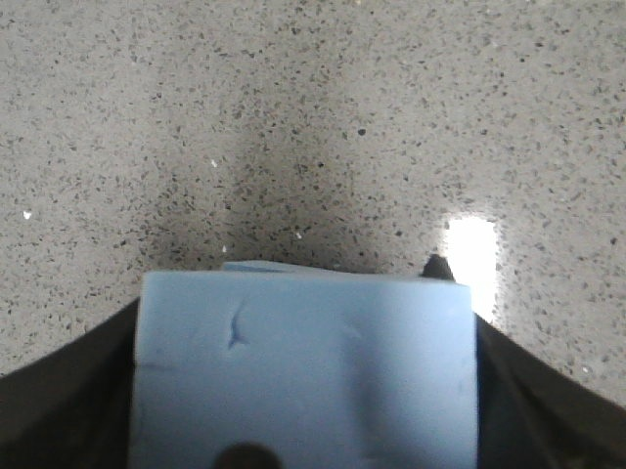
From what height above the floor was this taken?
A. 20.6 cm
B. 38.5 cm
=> A.
